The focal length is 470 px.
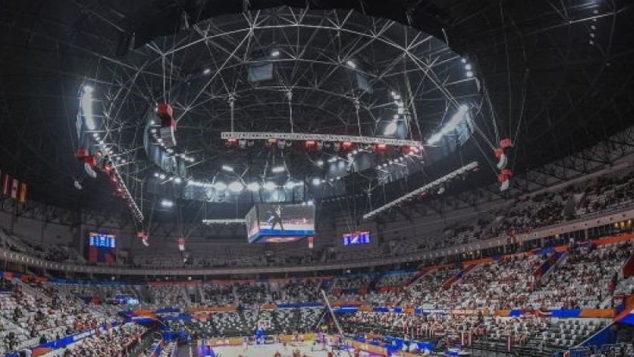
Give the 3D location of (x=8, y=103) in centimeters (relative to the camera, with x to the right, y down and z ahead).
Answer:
(-1801, -431, 2637)

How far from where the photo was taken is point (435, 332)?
35.9 meters

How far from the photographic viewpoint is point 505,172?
23864 mm

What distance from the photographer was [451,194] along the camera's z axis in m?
59.3

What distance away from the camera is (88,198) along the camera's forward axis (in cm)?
5112

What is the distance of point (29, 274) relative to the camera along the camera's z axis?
4567cm

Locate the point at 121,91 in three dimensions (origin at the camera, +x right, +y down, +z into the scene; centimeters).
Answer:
(-1241, -546, 2925)

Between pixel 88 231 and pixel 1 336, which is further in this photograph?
pixel 88 231

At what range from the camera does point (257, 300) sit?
61655 millimetres

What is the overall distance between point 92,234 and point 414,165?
4041cm

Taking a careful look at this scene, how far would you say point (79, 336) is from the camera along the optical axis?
1171 inches

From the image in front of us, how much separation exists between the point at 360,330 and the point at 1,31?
38.3 m

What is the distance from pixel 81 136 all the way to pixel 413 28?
73.3ft

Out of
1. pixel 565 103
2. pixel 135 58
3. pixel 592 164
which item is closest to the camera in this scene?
pixel 135 58

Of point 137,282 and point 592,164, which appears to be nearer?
point 592,164

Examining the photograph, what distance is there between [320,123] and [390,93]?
942 cm

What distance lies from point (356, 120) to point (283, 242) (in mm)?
34457

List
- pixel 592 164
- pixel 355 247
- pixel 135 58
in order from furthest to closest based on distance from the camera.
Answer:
pixel 355 247 > pixel 592 164 > pixel 135 58

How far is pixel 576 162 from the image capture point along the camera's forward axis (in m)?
47.3

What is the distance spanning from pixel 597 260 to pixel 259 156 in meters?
33.3

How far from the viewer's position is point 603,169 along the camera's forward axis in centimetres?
4459

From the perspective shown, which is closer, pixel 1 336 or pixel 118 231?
pixel 1 336

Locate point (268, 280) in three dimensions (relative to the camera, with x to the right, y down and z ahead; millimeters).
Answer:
(-7321, 15205, 67715)
